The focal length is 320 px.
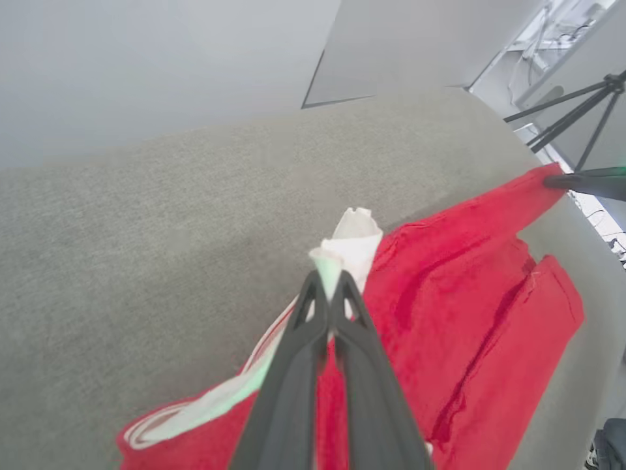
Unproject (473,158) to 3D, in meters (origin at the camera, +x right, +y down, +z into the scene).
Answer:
(0.247, -0.117, 0.473)

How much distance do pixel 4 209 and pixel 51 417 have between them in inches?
5.96

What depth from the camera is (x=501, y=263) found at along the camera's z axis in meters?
0.36

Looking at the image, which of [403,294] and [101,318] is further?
[403,294]

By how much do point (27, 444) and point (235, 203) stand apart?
201mm

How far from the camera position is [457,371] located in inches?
10.97

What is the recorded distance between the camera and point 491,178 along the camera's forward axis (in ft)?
1.51

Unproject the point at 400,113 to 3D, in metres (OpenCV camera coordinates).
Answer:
(0.132, -0.185, 0.474)

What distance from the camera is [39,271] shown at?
0.22m

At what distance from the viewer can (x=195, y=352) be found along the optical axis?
0.22 m

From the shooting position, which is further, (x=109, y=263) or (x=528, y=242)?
(x=528, y=242)

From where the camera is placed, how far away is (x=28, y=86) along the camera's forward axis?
374 mm

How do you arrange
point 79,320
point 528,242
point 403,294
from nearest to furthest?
point 79,320 → point 403,294 → point 528,242

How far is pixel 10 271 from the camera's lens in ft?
0.70

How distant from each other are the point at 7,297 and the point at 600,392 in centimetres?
56.9

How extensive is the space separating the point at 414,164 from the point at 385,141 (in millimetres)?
50

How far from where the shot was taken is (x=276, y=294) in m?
0.26

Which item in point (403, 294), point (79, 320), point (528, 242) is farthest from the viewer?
point (528, 242)

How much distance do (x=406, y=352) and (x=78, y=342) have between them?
23.2cm

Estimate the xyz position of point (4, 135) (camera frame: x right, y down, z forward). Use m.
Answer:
(-0.392, -0.126, 0.410)

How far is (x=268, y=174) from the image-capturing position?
1.065 ft

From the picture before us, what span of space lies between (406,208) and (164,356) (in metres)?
0.27

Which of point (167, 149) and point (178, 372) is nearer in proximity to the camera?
point (178, 372)
